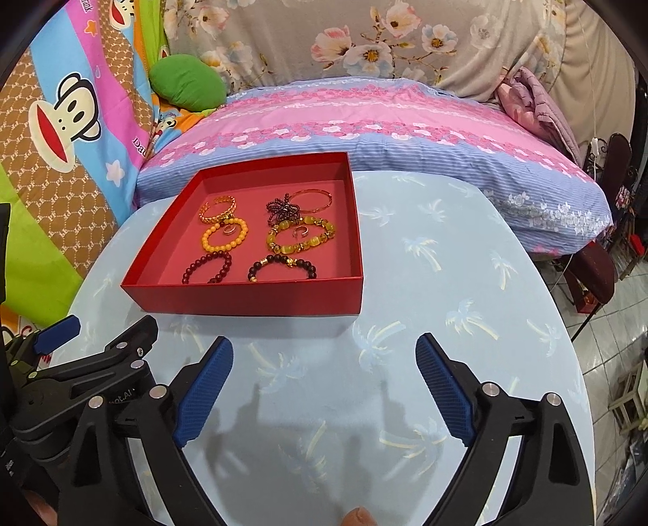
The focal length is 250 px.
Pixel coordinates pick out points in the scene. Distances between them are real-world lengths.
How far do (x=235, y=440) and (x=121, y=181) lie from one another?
52.4cm

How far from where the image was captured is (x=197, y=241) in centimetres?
30.0

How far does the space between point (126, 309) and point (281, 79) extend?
112.5 centimetres

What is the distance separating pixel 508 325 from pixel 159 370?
0.334m

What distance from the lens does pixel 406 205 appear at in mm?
314

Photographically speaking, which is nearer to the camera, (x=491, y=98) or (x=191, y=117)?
(x=191, y=117)

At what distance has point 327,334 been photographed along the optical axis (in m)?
0.205

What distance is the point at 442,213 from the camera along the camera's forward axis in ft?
0.988

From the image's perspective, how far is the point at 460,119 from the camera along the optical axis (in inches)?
21.73

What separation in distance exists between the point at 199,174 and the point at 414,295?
357 mm

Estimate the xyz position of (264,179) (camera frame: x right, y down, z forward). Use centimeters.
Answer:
(-9.4, -14.5, 36.4)

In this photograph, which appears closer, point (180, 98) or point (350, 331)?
point (350, 331)

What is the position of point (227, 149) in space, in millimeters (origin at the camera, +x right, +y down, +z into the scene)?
(-192, -242, 425)

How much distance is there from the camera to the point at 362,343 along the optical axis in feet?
0.646

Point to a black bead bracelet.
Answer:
[284,265]

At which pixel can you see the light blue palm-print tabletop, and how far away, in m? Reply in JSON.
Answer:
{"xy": [446, 283], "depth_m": 0.228}

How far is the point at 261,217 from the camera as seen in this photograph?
31.9cm

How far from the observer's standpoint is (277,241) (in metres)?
0.285

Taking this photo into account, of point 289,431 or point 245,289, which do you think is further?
point 245,289

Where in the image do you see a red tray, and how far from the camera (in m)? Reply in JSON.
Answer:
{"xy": [251, 300], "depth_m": 0.197}
